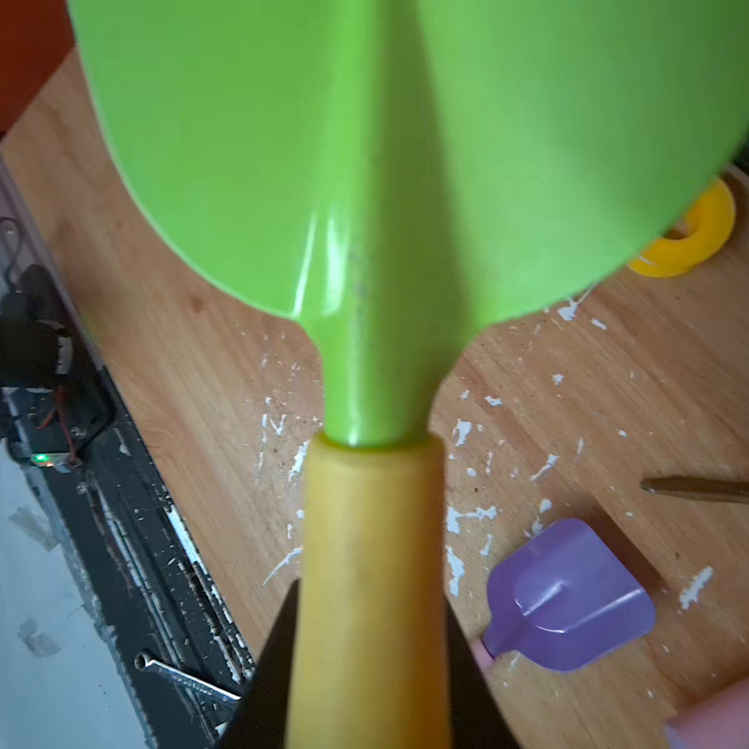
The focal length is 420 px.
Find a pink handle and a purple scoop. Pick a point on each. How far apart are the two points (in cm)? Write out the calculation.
Pink handle: at (748, 716), depth ≈ 21.7 cm
Purple scoop: at (569, 604), depth ≈ 26.7 cm
Offset across the image ≈ 7.4 cm
Depth offset = 26.7 − 21.7 = 5.0 cm
Total distance = √(offset across the image² + depth offset²) = √(7.4² + 5.0²) = 8.9 cm
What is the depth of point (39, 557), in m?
0.425
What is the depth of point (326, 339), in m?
0.060
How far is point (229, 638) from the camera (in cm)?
35.3
